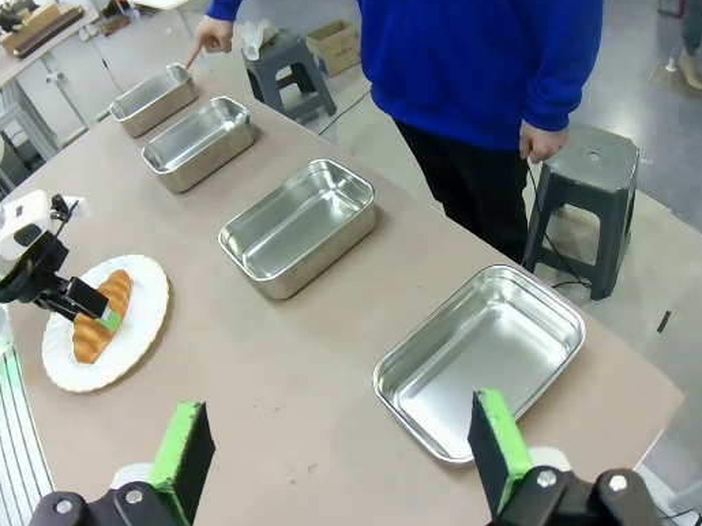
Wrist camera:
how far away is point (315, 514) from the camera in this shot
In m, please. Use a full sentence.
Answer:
The camera is separated from point (315, 514) by 0.419 m.
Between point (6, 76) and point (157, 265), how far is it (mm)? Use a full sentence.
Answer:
Between point (157, 265) and point (6, 76), the distance is 1639 mm.
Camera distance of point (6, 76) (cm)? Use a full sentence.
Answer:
The depth of point (6, 76) is 156.2 cm.
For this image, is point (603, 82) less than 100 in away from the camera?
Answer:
Yep
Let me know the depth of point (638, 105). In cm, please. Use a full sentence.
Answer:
Relative to the camera, point (638, 105) sits at a depth of 186.6 cm.
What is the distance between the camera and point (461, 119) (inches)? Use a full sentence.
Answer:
From where the picture was taken, point (461, 119) is about 32.2 in away.
